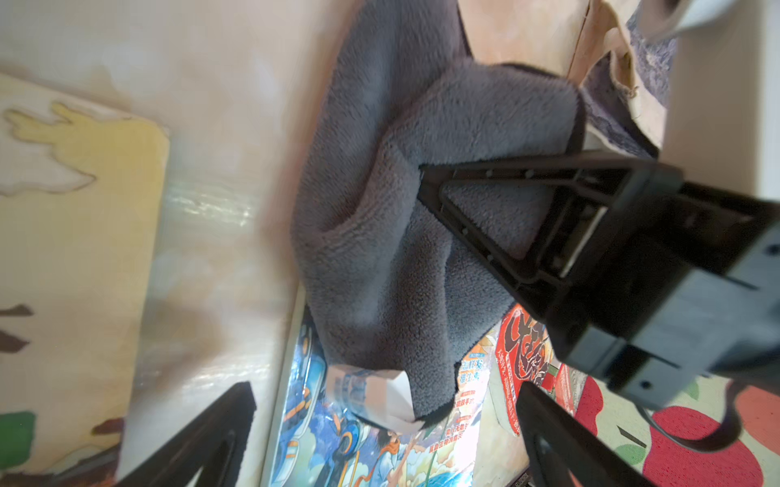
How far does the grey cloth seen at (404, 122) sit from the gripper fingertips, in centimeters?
9.5 cm

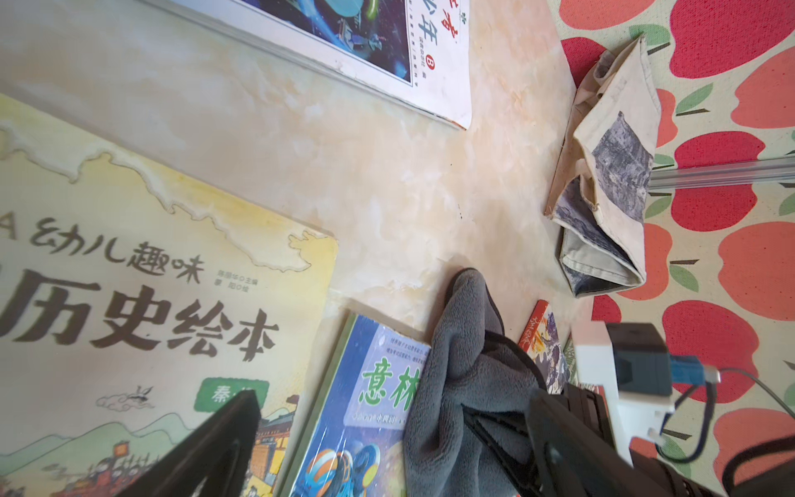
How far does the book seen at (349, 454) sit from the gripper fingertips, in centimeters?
12.0 cm

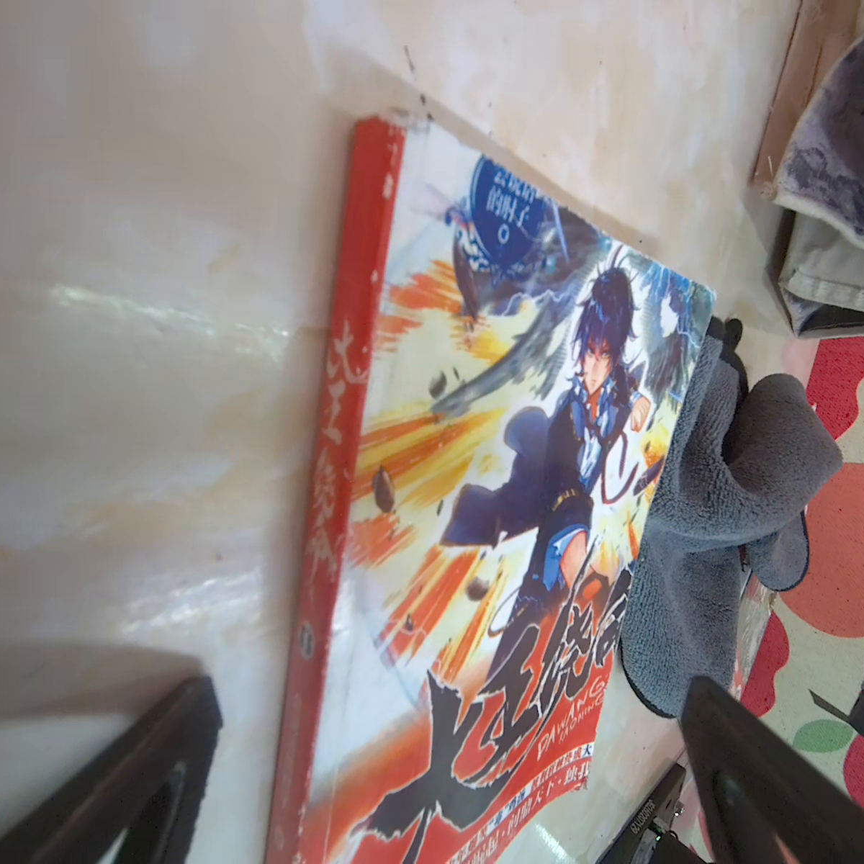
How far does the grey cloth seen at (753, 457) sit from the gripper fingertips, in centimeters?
21.1 cm

